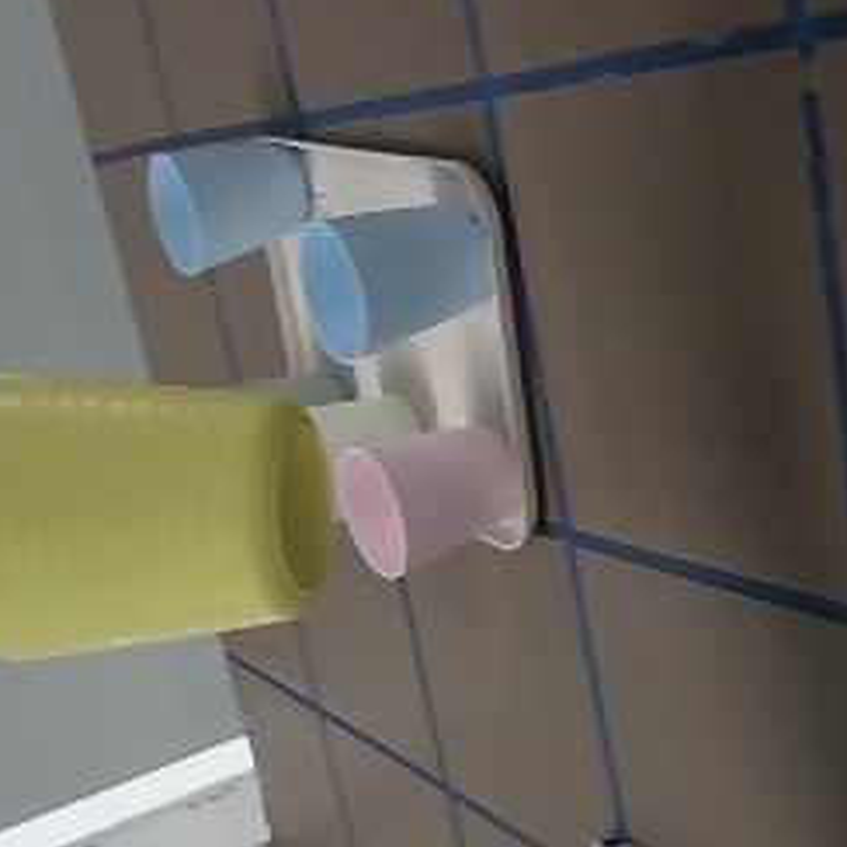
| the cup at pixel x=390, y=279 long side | 10 centimetres |
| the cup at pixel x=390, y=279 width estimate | 6 centimetres |
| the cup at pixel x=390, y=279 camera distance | 82 centimetres |
